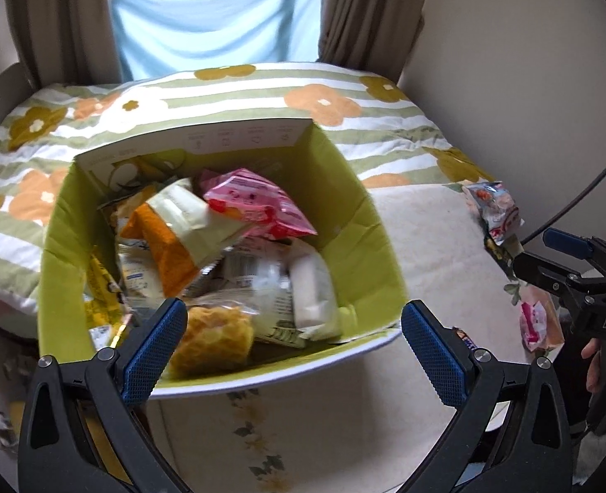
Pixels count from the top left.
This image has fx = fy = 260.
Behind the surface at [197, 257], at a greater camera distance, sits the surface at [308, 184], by 10.2 cm.
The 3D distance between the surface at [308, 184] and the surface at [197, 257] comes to 16.3 cm.
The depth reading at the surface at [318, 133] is 27.4 cm.
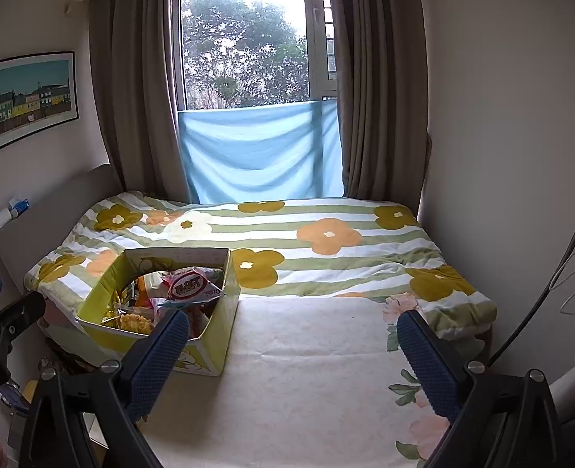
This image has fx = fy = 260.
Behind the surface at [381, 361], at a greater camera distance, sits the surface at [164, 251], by 15.8 cm.
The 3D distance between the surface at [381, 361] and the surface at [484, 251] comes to 75.0 cm.
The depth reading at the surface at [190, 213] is 138.6 cm.
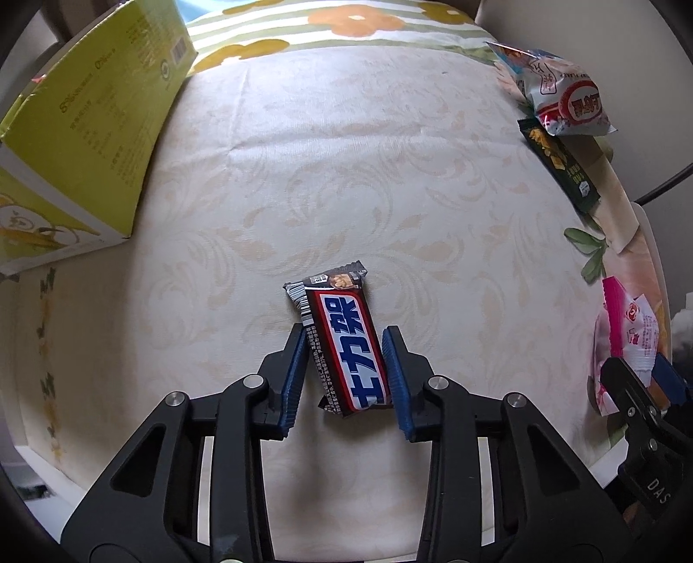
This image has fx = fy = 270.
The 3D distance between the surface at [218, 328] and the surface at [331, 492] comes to 10.4 cm.
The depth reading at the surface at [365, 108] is 17.3 cm.
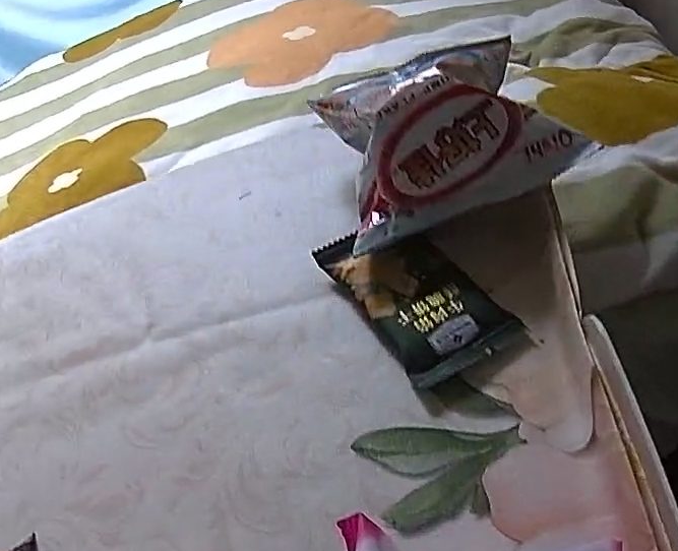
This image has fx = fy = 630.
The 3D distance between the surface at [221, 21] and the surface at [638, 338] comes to 87.8 cm.
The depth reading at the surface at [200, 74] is 92.8 cm.
